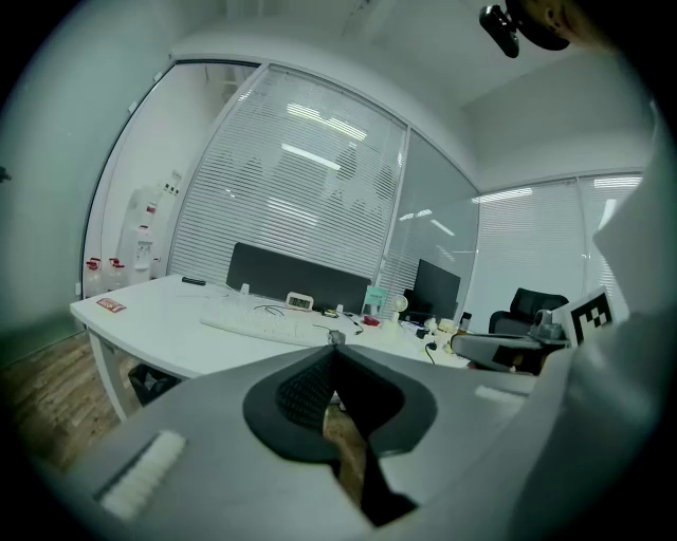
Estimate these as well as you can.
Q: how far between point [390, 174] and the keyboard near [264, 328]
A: Approximately 124.0 centimeters
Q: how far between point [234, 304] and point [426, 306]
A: Approximately 116.1 centimeters
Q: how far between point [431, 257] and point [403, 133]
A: Approximately 110.0 centimeters
